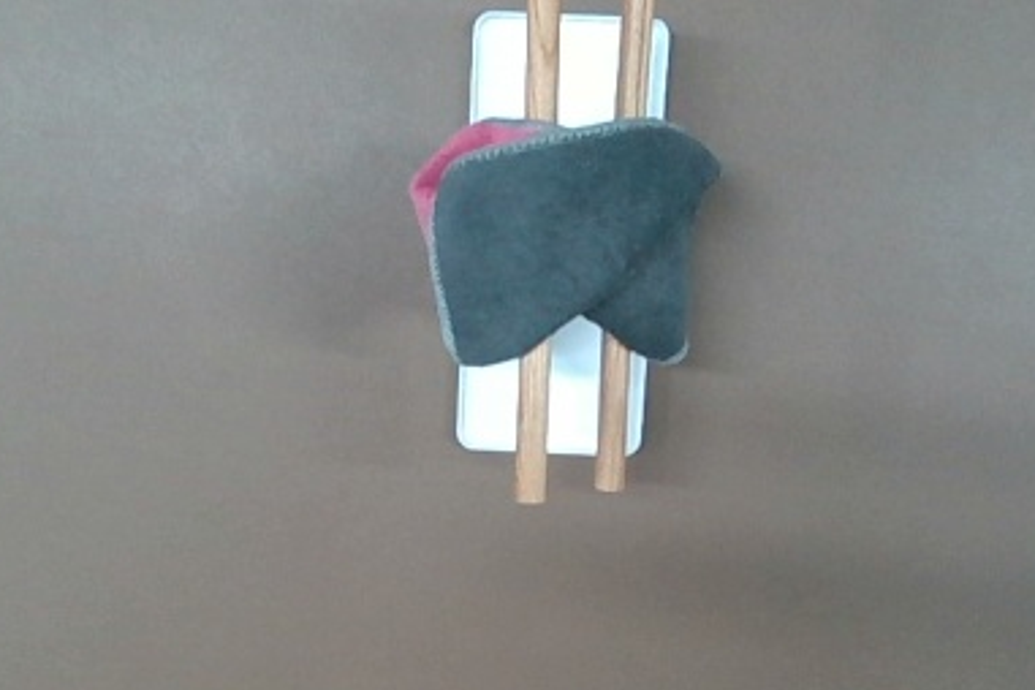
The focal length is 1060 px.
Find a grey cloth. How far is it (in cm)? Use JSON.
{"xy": [566, 221], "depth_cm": 45.6}
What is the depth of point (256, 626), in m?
0.642
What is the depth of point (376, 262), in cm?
60.1
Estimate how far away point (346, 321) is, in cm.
60.8
